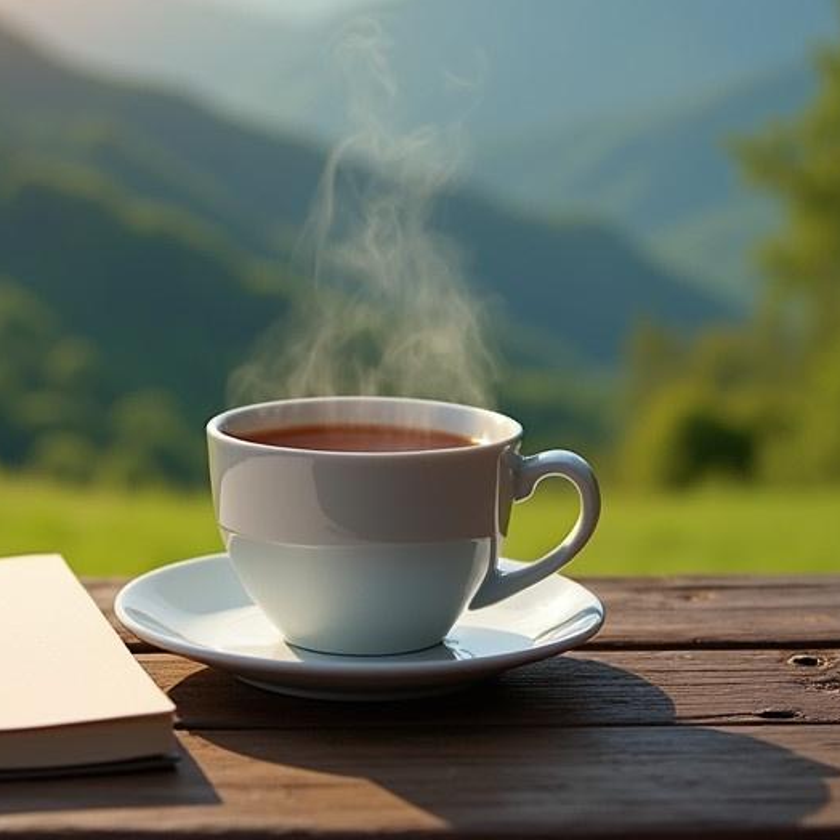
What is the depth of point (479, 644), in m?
1.186
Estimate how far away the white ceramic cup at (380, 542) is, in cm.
112.7
